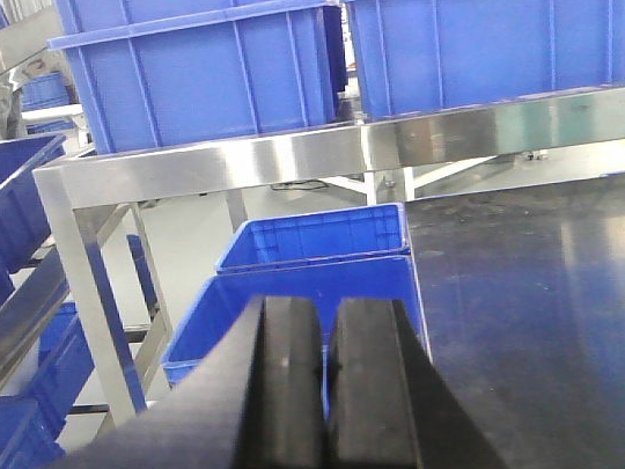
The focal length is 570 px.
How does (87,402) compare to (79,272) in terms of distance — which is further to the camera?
(87,402)

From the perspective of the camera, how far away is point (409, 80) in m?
0.702

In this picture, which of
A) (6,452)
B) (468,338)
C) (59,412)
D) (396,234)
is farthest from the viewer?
(396,234)

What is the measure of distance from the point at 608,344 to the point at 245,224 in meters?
1.121

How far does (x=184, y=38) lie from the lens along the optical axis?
0.691 m

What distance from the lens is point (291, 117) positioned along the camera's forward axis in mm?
718

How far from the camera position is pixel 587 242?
0.522 metres

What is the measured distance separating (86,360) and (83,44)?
2.950 feet

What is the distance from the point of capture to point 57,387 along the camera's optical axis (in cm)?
125.8

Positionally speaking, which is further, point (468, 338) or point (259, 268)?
point (259, 268)

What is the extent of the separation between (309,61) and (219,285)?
58.8 centimetres

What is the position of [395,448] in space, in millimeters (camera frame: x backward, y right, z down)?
(-75, 11, 28)

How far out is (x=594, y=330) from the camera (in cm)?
39.8

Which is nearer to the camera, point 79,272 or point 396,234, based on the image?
point 79,272

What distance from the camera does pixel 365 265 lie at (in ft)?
3.840

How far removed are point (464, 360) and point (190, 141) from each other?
0.480 m

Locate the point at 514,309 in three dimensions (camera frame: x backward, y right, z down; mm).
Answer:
(-438, 153, 57)

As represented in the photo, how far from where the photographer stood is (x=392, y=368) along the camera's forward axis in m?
0.093

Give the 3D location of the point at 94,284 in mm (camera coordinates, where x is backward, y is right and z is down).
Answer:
(-764, -290, 66)

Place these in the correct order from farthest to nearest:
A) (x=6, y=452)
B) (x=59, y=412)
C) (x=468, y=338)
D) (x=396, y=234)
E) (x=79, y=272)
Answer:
(x=396, y=234) → (x=59, y=412) → (x=6, y=452) → (x=79, y=272) → (x=468, y=338)

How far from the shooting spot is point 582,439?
0.310 meters

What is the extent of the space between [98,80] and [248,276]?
1.792ft

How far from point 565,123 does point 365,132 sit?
22.3cm
